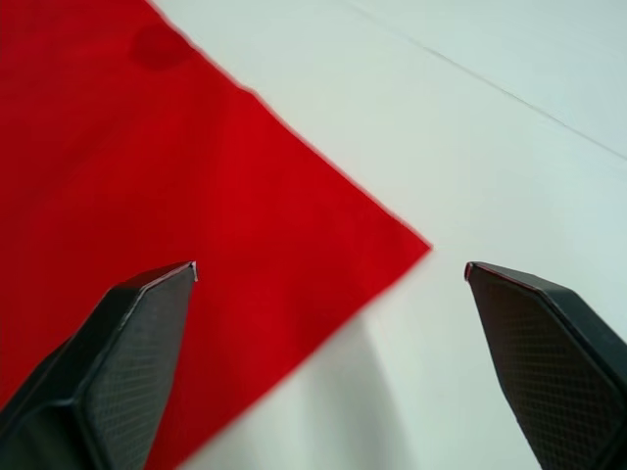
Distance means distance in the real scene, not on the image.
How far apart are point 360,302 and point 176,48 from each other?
0.199 metres

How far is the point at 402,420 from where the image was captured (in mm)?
132

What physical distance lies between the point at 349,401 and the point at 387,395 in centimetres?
1.4

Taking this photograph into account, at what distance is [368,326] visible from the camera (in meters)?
0.149

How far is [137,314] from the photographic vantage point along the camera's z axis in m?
0.066

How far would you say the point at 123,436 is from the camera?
6.1 centimetres

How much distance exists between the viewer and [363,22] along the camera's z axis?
28.0 centimetres

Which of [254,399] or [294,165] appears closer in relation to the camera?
[254,399]

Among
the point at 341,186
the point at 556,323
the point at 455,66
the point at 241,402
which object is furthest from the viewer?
the point at 455,66

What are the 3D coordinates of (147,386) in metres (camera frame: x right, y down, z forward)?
(-0.030, 0.028, 0.070)

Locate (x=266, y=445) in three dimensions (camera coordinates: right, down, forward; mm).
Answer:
(-15, 70, 124)

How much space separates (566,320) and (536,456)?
2.8 centimetres

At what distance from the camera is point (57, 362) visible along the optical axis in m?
0.057

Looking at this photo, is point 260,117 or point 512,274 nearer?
point 512,274

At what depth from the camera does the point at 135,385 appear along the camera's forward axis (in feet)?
0.212

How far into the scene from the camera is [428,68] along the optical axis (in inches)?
10.12

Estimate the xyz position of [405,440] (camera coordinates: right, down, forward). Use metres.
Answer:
(0.031, 0.070, 0.129)

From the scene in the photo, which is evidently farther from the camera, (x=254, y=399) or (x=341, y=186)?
(x=341, y=186)

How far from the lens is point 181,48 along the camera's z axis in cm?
24.2

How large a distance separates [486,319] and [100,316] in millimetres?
83

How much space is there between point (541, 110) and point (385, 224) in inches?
6.07

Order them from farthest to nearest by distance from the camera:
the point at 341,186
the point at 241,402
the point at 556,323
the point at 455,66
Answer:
the point at 455,66
the point at 341,186
the point at 241,402
the point at 556,323
